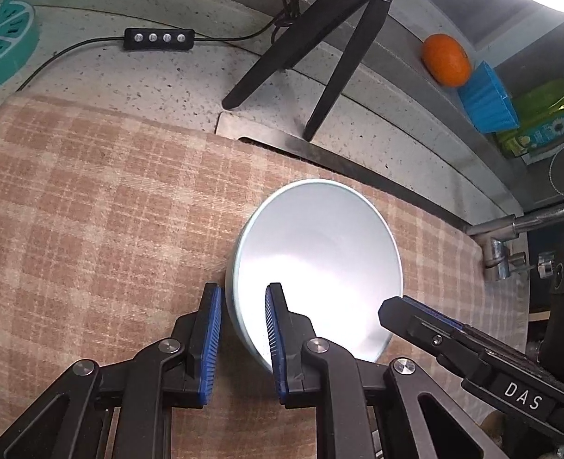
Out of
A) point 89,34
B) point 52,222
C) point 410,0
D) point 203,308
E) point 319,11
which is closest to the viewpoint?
point 203,308

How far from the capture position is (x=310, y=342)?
8.1 cm

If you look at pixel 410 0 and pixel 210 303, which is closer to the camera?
pixel 210 303

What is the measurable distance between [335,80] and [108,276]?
0.711ft

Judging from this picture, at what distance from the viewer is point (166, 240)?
0.531 feet

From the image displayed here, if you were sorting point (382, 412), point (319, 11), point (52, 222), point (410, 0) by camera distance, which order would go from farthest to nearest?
point (410, 0), point (319, 11), point (52, 222), point (382, 412)

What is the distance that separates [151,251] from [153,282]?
0.019 m

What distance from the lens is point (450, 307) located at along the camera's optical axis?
293 mm

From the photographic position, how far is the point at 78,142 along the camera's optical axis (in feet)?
0.472

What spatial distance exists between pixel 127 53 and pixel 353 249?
259 millimetres

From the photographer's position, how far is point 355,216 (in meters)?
0.165

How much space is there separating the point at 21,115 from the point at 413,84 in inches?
15.82

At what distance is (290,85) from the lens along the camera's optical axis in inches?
11.17

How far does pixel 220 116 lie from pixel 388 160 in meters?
0.217

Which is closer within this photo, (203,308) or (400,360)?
(400,360)

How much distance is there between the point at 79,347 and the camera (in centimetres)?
12.2

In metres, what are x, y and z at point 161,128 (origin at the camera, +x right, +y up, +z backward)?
(-0.082, 0.071, -0.176)

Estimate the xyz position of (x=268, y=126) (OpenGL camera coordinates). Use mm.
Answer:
(-11, 96, -254)

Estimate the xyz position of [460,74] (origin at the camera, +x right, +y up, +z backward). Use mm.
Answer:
(234, 188, -268)

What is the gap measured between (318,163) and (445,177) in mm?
277

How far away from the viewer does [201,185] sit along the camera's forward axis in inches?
7.11

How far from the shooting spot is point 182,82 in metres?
0.223

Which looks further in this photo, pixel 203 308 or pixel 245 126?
pixel 245 126
